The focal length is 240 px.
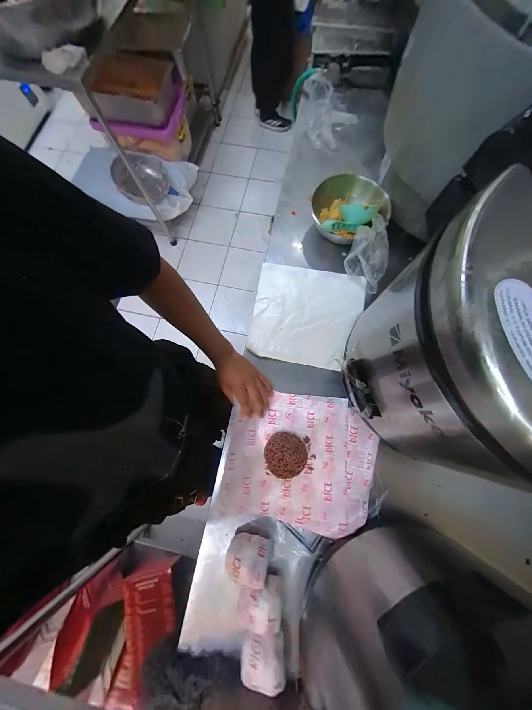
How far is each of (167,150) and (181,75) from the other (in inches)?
14.49

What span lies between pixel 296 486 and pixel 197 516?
94.2 cm

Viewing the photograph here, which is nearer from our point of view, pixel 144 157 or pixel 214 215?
pixel 144 157

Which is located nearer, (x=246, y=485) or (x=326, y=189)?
(x=246, y=485)

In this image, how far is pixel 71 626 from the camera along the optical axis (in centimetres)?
87.8

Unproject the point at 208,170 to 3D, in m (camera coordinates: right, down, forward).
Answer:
(-0.408, -1.308, 1.675)

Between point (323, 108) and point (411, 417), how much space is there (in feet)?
2.86

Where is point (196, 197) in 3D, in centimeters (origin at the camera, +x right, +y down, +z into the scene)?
(-47.1, -107.5, 160.5)

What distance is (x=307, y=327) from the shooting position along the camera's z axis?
0.58 m

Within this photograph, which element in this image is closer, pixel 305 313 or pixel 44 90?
pixel 305 313

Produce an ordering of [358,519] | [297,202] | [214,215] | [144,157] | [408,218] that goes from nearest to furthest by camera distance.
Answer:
[358,519] → [408,218] → [297,202] → [144,157] → [214,215]

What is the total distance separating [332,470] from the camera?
0.49 m

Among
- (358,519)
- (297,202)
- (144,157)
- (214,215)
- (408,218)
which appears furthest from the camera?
(214,215)

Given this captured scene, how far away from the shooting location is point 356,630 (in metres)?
0.37

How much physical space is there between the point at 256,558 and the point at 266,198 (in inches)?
74.13

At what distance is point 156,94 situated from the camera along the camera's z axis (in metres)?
1.25

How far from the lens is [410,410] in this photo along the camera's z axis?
1.307 feet

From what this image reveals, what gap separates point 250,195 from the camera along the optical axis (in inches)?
65.03

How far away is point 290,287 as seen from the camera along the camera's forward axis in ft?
1.99

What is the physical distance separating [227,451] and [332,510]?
239mm

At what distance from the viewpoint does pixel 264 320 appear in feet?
1.93

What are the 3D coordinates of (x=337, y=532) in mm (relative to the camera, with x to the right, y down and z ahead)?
(138, 342, 454)

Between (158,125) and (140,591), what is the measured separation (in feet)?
7.01
